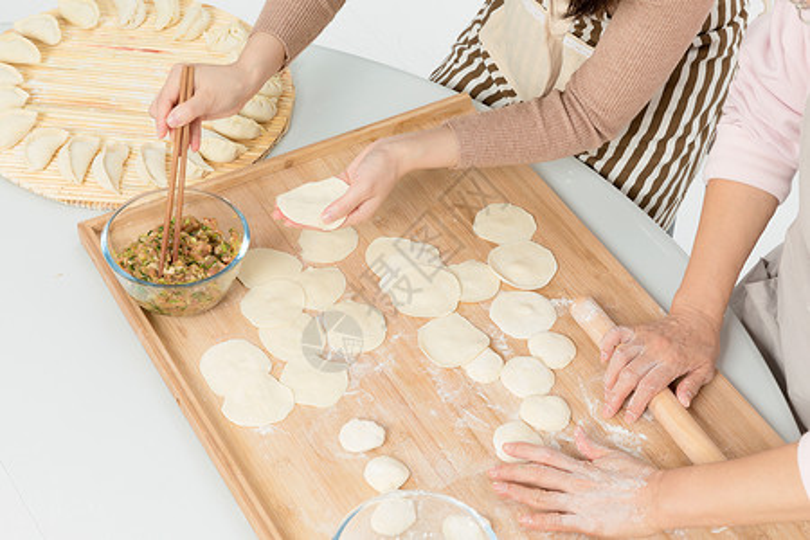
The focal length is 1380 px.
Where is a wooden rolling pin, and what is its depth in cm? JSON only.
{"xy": [661, 400], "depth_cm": 138.6}
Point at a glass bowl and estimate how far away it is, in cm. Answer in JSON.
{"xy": [153, 218], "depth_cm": 151.0}
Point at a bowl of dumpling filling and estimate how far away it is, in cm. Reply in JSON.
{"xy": [193, 251], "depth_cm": 143.3}
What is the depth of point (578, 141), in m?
1.58
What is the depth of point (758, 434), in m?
1.39
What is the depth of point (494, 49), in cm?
176.8
